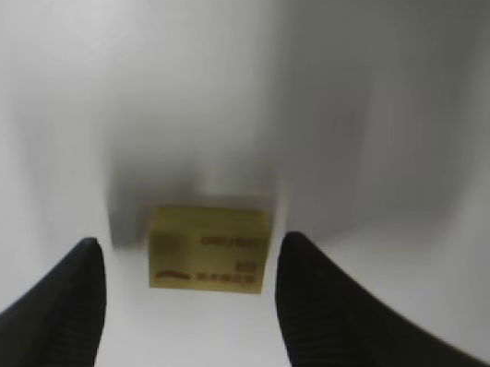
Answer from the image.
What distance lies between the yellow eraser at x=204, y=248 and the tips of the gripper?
0.3in
